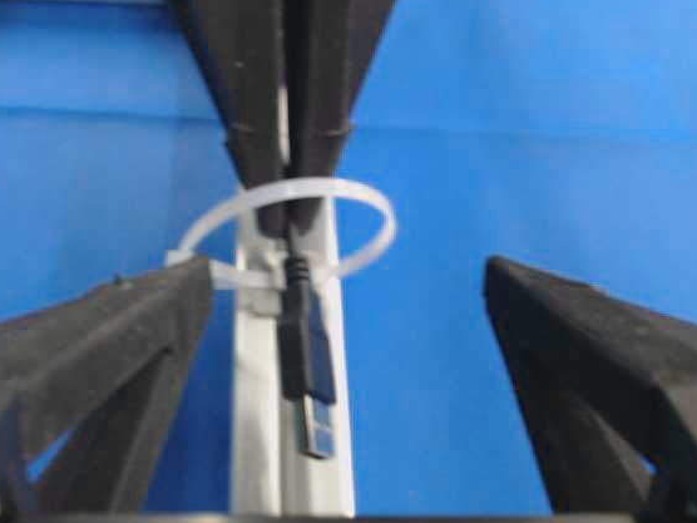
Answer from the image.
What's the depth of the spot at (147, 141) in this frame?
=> Close to 11.2 inches.
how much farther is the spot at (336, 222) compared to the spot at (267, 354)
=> Roughly 2.5 inches.
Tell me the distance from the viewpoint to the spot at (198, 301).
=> 5.9 inches.
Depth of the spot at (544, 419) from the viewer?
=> Roughly 5.1 inches from the viewpoint.
